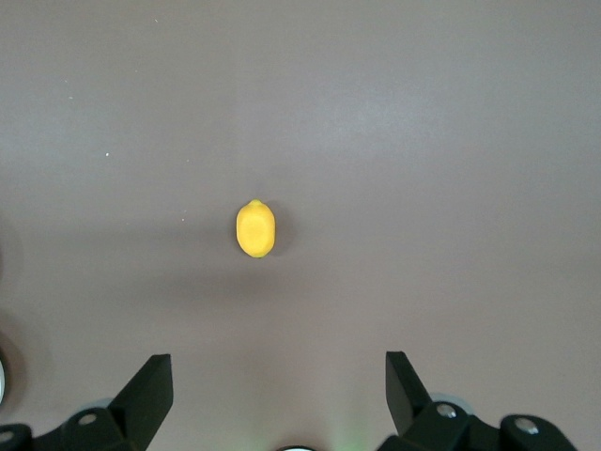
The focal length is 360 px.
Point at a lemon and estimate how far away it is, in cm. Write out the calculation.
Position in the image: (255, 227)
Edges: (256, 199), (256, 257)
Size in pixels = 257 - 199 = 58 px
Real size ≈ 9.0 cm
Distance from the camera = focal length * real size / size in pixels = 360 * 9.0 / 58 = 55.9 cm
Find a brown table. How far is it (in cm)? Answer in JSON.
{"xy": [423, 122], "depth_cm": 57.2}
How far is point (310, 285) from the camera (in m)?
0.62
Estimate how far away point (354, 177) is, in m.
0.59
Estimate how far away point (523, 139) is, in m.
0.57
